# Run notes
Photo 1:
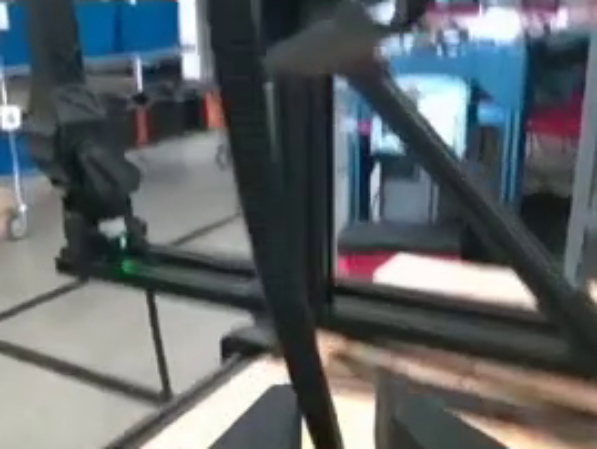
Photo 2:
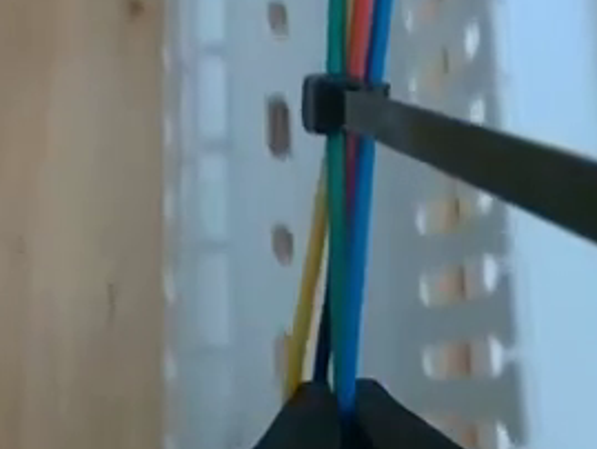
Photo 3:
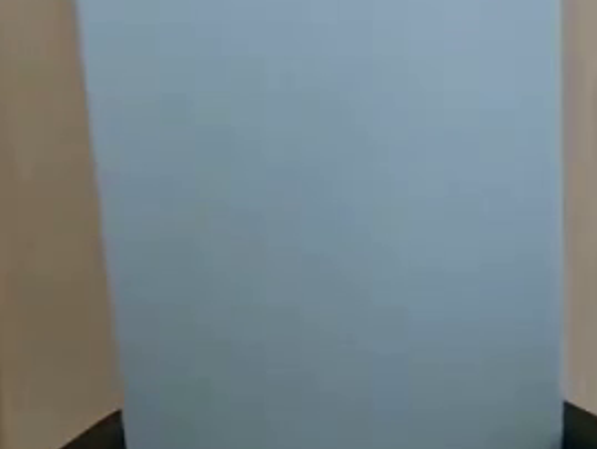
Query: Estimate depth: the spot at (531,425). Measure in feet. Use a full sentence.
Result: In camera coordinates, the spot at (531,425) has a depth of 0.3 ft.
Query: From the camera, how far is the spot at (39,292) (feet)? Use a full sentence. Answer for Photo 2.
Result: The distance between the lens and the spot at (39,292) is 0.4 ft.
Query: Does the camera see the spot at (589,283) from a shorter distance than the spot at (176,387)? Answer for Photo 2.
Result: No.
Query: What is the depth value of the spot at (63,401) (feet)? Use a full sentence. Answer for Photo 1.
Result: Relative to the camera, the spot at (63,401) sits at a depth of 6.4 ft.
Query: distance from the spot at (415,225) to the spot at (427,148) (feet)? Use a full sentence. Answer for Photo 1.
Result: Taking depth into account, the spot at (415,225) and the spot at (427,148) are 6.3 ft apart.
